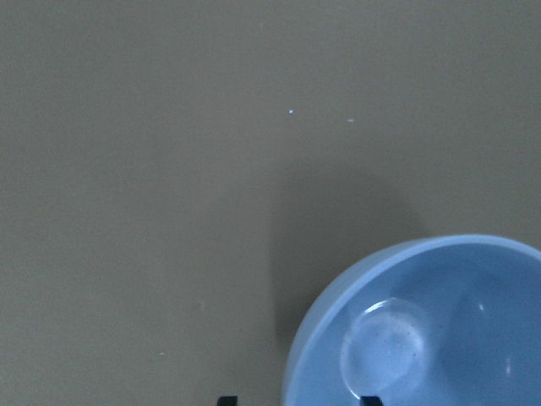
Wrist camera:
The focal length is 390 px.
What depth would a depth sensor at the camera report for the spot at <251, 232> in metres? Just the number.
0.182
How far off is the spot at <323, 19> from whoever took this picture in metres? Just the number.
0.182
What is the direct line distance between the spot at <323, 19> and the spot at <251, 232> in metres? Just the number.
0.104
please estimate depth for the spot at <151, 143>
Measure in metres. Just the number.
0.171
Tell me the distance between the spot at <271, 264> and the spot at <151, 143>. Measure in metres. Just the number.
0.077
distance the spot at <212, 280> and the spot at <174, 361>
Measure in metres. Just the number.
0.041
Please report the distance between the lens and the spot at <271, 264>. Measure in metres. Just the number.
0.185
